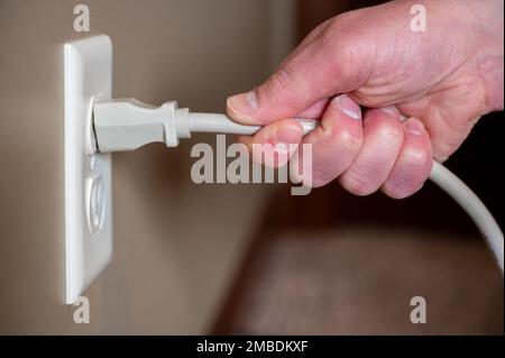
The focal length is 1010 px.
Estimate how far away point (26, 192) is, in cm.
39.9
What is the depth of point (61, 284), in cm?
43.3
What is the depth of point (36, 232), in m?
0.41
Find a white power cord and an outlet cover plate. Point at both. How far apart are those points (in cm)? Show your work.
White power cord: at (181, 122), depth: about 44.7 cm
Outlet cover plate: at (86, 165), depth: about 44.4 cm
Difference in the image plane: about 4.5 cm
Depth difference = 44.7 - 44.4 = 0.3 cm
Total distance = sqrt(difference in the image plane^2 + depth difference^2) = sqrt(4.5^2 + 0.3^2) = 4.5 cm
